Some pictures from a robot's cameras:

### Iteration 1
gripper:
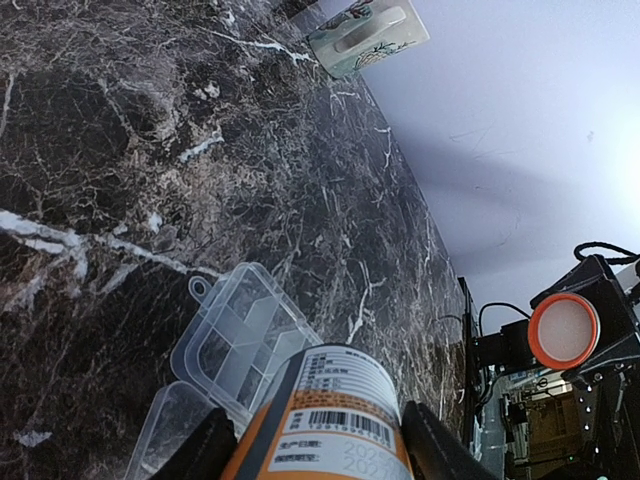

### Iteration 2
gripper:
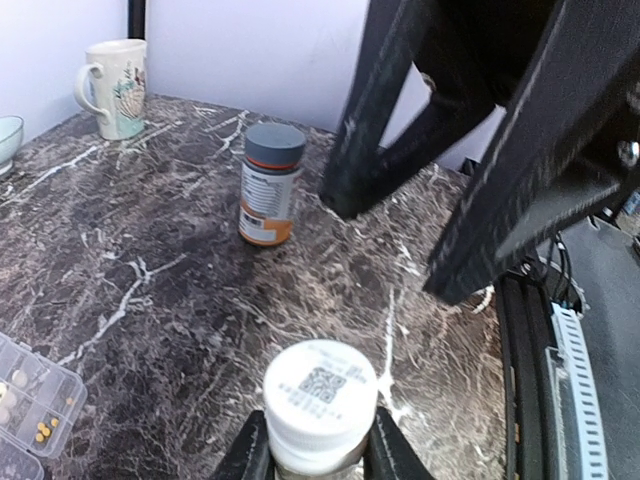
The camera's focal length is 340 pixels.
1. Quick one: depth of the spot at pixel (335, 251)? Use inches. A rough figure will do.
14 inches
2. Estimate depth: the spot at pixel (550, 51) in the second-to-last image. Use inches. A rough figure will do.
19 inches
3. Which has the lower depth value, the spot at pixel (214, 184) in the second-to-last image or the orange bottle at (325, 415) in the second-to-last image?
the orange bottle at (325, 415) in the second-to-last image
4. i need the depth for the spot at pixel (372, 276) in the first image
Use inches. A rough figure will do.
12 inches
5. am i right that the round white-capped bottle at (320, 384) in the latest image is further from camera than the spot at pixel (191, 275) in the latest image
no
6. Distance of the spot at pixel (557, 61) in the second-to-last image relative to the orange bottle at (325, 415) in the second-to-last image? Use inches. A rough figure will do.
29 inches
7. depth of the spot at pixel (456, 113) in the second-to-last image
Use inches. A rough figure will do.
24 inches
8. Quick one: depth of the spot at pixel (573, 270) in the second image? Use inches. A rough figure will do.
15 inches
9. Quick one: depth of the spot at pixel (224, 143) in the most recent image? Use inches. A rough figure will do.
19 inches
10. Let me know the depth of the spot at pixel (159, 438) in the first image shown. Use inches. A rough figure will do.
4 inches
